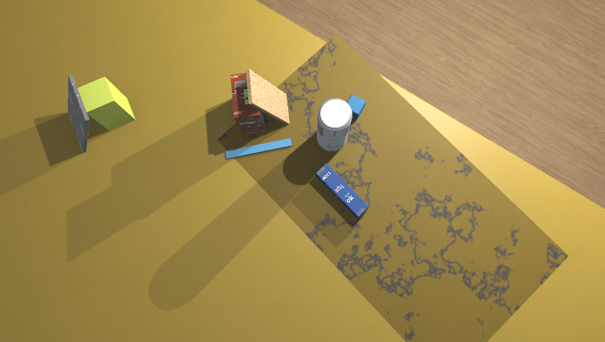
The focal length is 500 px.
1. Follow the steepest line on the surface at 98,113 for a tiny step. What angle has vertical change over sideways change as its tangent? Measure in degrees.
90
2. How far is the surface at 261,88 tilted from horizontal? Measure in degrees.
67
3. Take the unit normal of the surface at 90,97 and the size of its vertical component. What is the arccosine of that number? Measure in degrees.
0
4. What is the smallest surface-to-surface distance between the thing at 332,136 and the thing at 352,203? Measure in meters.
0.03
